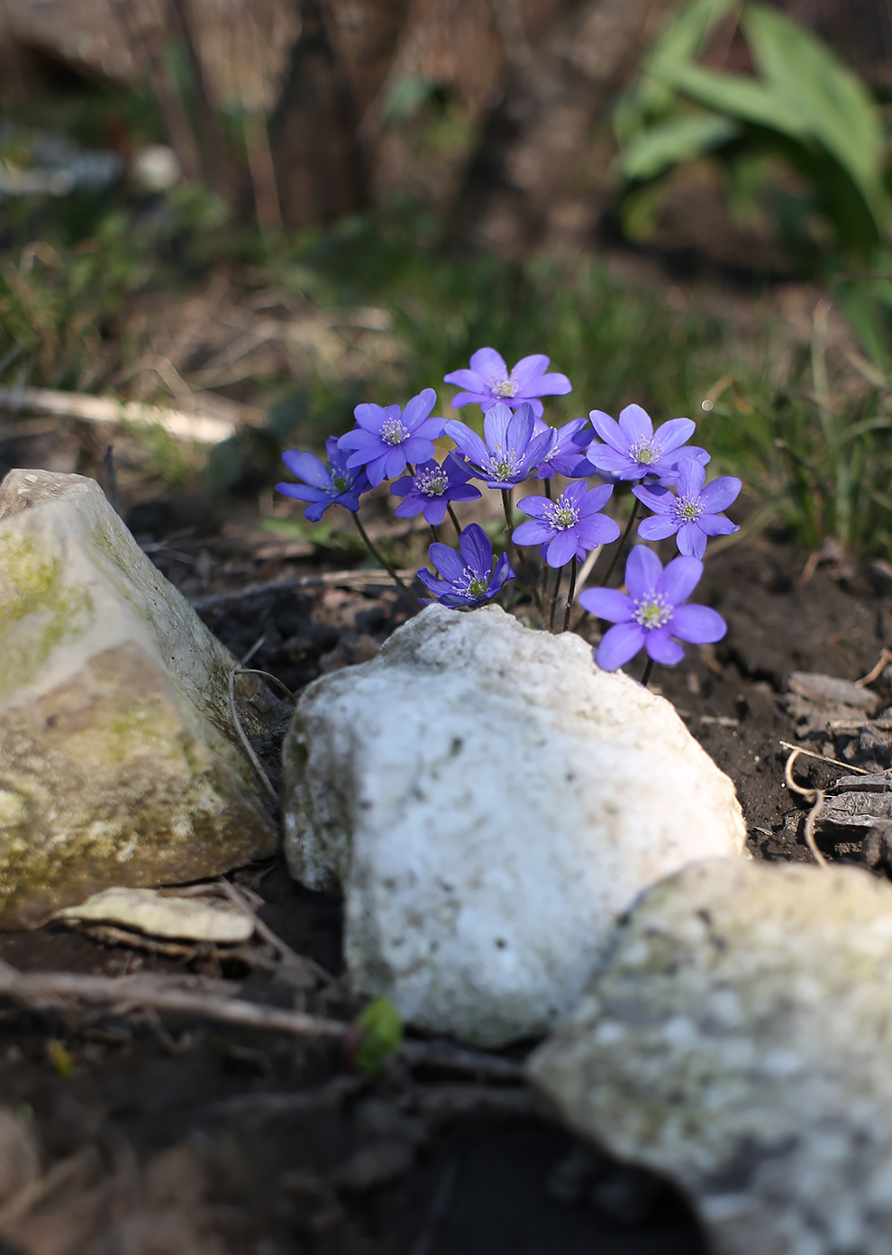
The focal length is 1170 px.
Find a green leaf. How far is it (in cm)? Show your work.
Position in the image: (675, 143)
Edge pixels: (620, 165), (732, 121)
Size in pixels = sqrt((732 - 620)^2 + (165 - 121)^2) = 120 px
True size ≈ 7.1 cm
Depth = focal length * true size / size in pixels = 1170 * 7.1 / 120 = 69.2 cm
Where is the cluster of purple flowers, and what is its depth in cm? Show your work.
Position in the image: (549, 511)
Edge pixels: (288, 451), (703, 553)
Size in pixels = sqrt((703 - 288)^2 + (553 - 451)^2) = 427 px
True size ≈ 10.5 cm
Depth = focal length * true size / size in pixels = 1170 * 10.5 / 427 = 28.8 cm
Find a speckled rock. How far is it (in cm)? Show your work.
Position in the image: (491, 817)
Edge pixels: (287, 855), (720, 772)
Size in pixels = sqrt((720 - 287)^2 + (855 - 772)^2) = 441 px
True size ≈ 9.6 cm
Depth = focal length * true size / size in pixels = 1170 * 9.6 / 441 = 25.5 cm
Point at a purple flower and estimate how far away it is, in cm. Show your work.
Position in the image: (652, 611)
Edge pixels: (604, 634), (708, 607)
Size in pixels = sqrt((708 - 604)^2 + (634 - 607)^2) = 107 px
True size ≈ 2.4 cm
Depth = focal length * true size / size in pixels = 1170 * 2.4 / 107 = 26.2 cm
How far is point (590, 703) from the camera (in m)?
0.279
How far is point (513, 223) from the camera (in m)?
0.725
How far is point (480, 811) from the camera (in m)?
0.252
